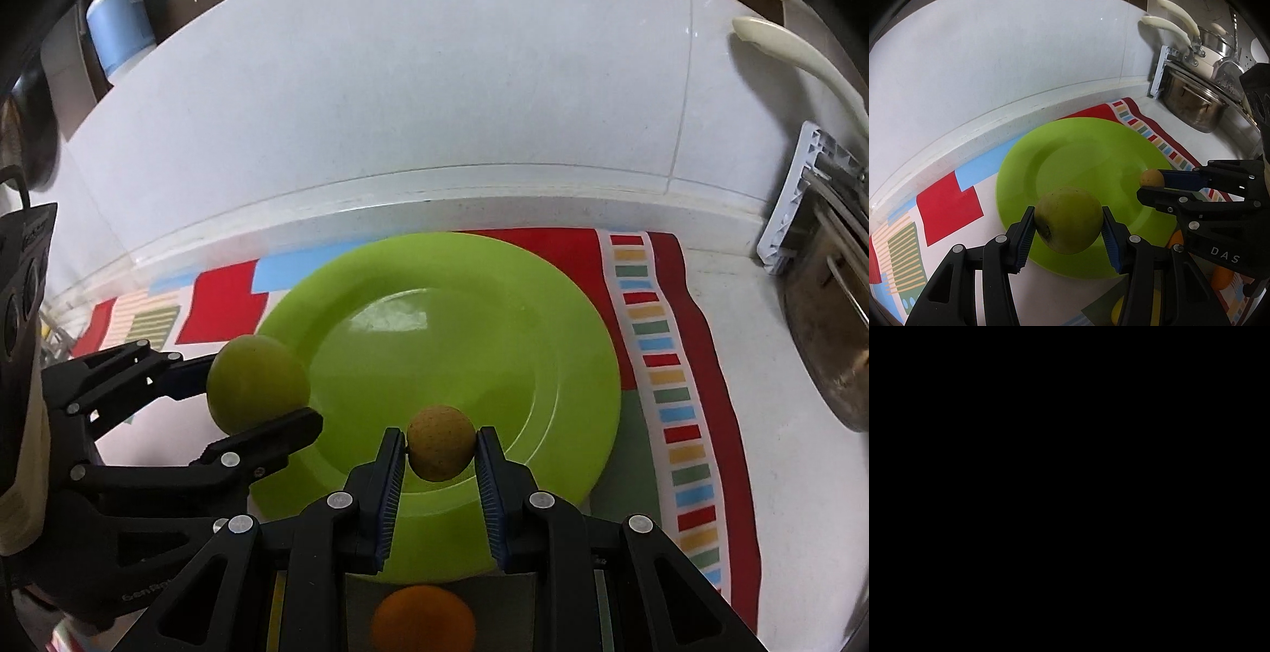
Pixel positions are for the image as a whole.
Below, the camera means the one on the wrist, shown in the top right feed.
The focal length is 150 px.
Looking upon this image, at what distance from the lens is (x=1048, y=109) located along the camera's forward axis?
0.225m

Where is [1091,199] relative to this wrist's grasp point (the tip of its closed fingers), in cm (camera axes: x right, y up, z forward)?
(1.5, 1.6, -3.4)

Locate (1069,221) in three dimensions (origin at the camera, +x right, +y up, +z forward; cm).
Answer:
(0.1, -3.0, 8.5)

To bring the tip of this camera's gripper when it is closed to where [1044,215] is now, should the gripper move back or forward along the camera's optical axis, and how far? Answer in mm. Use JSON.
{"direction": "back", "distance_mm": 40}

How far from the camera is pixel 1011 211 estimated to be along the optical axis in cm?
14.4

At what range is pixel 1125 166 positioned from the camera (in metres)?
0.195

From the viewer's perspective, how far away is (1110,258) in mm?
78

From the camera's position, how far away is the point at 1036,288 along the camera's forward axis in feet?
0.368

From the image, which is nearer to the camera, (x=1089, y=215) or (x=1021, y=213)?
(x=1089, y=215)

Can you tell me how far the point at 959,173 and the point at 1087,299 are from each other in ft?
0.712

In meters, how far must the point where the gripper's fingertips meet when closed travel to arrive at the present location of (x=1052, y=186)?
0.051

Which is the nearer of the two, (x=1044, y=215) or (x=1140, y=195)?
(x=1044, y=215)

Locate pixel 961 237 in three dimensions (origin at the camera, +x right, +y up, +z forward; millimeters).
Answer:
(-124, -78, 136)

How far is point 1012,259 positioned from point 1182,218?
10.2cm

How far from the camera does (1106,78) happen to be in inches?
10.45

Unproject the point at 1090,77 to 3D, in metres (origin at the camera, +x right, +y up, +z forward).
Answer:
(0.042, 0.170, 0.243)

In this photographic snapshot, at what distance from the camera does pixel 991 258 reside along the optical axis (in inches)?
2.24

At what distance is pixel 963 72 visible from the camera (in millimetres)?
123

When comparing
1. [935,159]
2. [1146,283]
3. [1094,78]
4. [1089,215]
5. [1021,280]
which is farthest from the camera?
[1094,78]

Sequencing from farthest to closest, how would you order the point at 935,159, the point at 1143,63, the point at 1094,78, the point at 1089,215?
the point at 1143,63 → the point at 1094,78 → the point at 935,159 → the point at 1089,215

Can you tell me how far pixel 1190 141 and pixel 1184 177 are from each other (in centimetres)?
21.8

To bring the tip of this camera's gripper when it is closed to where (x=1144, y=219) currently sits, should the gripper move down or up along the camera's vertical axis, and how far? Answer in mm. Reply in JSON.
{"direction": "down", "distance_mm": 19}

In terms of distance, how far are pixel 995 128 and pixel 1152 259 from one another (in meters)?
0.220

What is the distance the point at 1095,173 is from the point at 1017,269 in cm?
14.8

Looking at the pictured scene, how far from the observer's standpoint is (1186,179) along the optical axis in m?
0.111

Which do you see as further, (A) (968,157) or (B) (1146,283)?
(A) (968,157)

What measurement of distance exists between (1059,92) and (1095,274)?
249 mm
